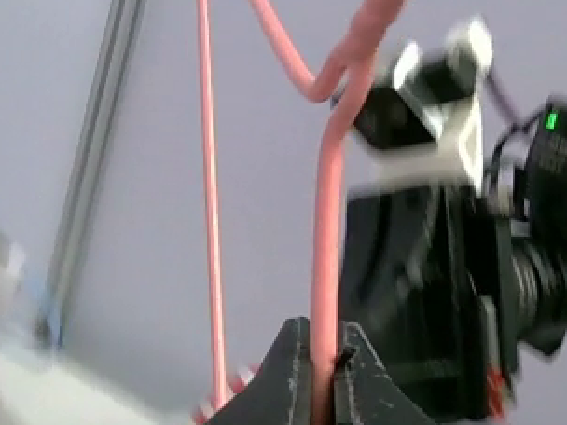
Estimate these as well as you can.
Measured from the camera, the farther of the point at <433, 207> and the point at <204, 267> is the point at <204, 267>.
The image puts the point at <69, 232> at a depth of 103.6 centimeters.
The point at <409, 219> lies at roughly 29.4 centimeters from the camera.
